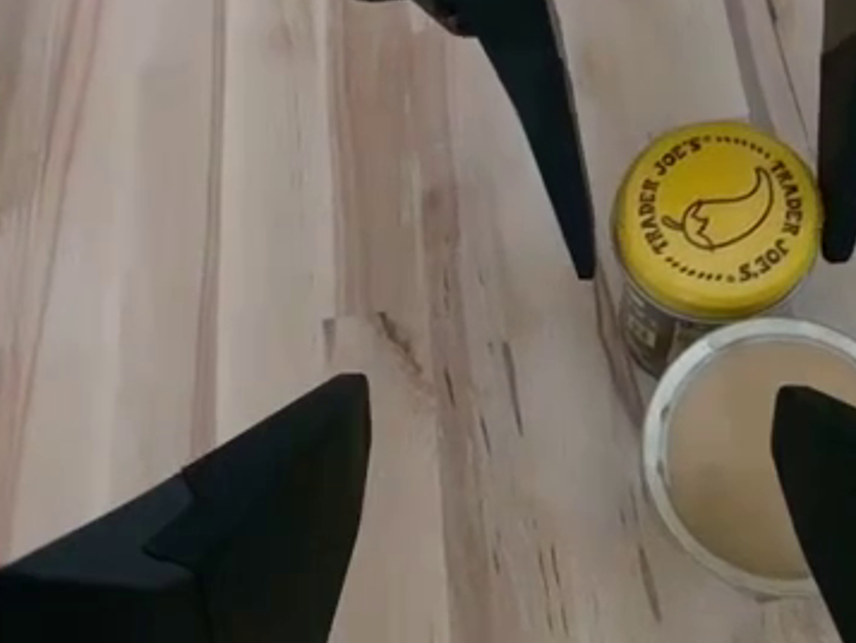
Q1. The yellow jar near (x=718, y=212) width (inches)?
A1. around 1.9 inches

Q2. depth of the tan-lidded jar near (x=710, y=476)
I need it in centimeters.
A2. around 16.6 centimeters

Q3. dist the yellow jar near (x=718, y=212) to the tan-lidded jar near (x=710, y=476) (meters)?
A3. around 0.061 meters

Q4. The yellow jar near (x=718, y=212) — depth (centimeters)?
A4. around 18.3 centimeters

